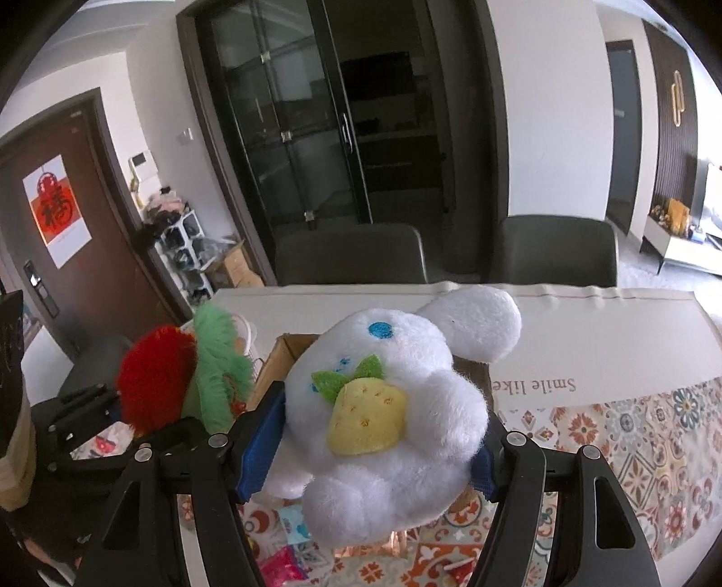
Q: Which one is deeper in the image, the white plush at 389,415 or the spot at 267,155?
A: spot at 267,155
Q: Given the spot at 302,275 and the spot at 356,508, return the one closer to the camera.
A: spot at 356,508
Q: what depth is the spot at 227,168 at
Use centimeters.
A: 142.2
Q: Camera distance of the spot at 532,349? Use centimeters.
A: 40.3
